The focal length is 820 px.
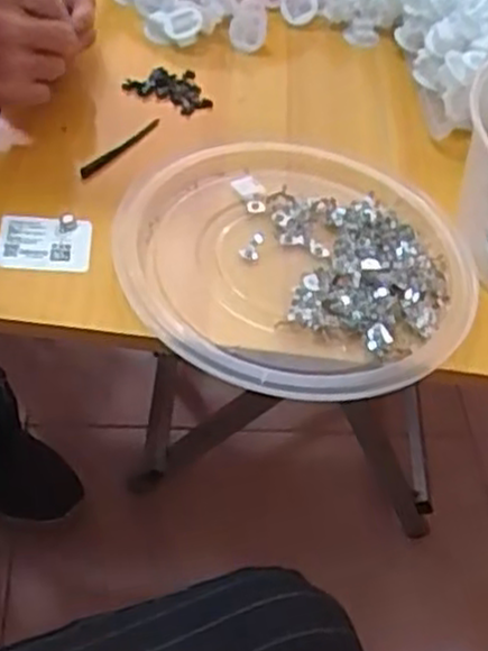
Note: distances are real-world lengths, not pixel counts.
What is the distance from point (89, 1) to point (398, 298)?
316 millimetres

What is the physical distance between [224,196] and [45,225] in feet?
0.42

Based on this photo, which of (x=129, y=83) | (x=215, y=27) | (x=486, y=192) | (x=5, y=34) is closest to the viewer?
(x=5, y=34)

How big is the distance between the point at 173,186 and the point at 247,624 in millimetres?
313

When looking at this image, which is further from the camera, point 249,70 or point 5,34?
point 249,70

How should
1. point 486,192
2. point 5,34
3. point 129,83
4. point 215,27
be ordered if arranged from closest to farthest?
point 5,34, point 486,192, point 129,83, point 215,27

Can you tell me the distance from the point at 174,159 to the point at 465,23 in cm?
28.2

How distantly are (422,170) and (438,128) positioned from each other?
34mm

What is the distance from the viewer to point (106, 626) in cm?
42.0

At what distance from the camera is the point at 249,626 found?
0.41 metres

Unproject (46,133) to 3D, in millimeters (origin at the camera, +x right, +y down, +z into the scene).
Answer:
(-143, -137, 604)

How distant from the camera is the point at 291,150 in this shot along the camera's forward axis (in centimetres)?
62.1

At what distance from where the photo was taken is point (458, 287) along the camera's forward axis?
557mm

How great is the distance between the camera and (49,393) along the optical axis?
1.17 m

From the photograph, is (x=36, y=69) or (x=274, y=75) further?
(x=274, y=75)

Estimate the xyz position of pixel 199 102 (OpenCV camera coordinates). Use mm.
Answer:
(-36, -174, 666)

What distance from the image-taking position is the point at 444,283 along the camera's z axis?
22.00 inches

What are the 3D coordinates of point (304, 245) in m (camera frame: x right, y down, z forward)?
(0.042, -0.054, 0.574)

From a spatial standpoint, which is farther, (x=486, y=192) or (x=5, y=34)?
(x=486, y=192)

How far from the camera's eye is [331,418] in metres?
1.12

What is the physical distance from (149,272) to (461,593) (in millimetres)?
702

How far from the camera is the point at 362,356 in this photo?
1.681 feet

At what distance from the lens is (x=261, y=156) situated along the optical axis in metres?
0.61
